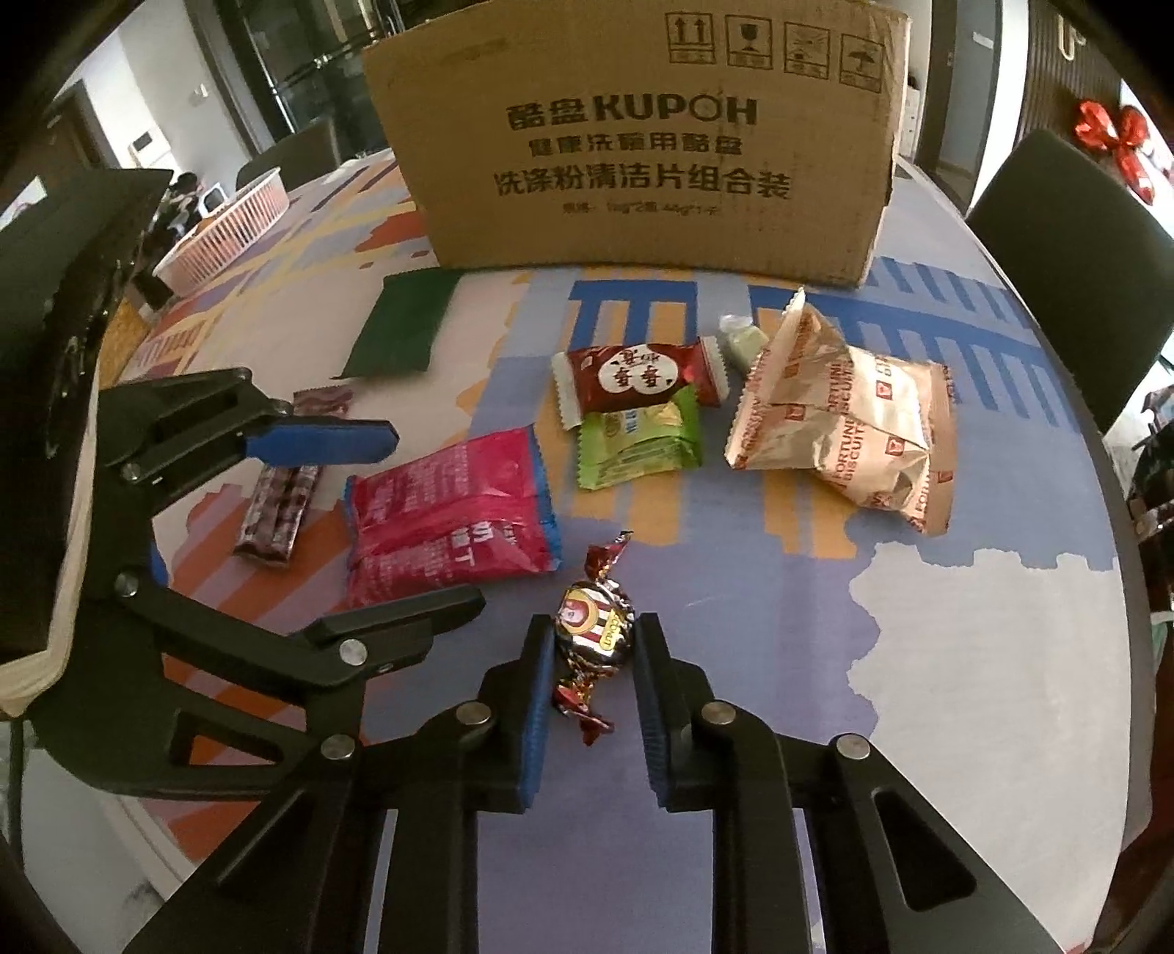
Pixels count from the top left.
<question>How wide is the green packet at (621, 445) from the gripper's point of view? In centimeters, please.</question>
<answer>~2 centimeters</answer>
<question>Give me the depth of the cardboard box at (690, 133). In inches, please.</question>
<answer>~5 inches</answer>
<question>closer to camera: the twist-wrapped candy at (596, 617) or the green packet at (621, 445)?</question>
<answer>the twist-wrapped candy</answer>
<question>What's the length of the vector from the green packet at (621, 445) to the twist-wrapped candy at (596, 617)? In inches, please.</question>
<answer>~2 inches</answer>
